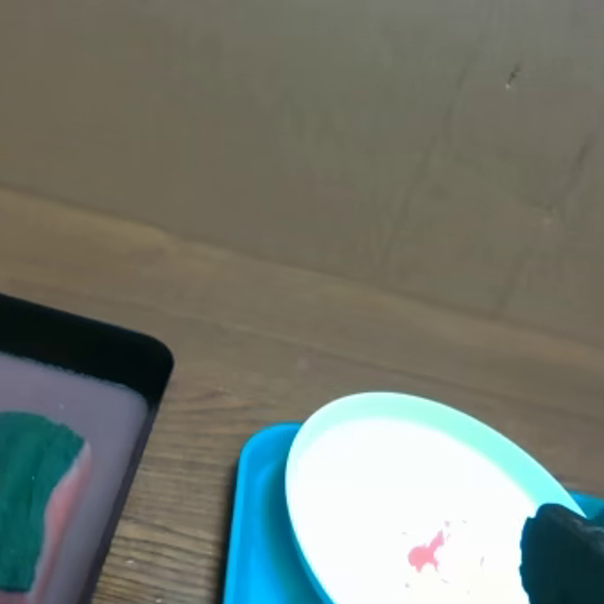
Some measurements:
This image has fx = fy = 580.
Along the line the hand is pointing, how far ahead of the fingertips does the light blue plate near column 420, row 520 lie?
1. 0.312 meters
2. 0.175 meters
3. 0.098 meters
2.
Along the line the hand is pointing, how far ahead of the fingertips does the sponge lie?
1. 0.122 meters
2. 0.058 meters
1.
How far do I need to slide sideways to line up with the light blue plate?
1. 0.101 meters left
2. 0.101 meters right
2.
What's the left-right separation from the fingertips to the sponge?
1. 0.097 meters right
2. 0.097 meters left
2.
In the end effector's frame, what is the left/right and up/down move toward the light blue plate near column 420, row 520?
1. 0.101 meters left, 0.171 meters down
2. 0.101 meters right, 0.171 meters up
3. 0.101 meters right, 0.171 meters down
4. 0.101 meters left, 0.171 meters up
3.
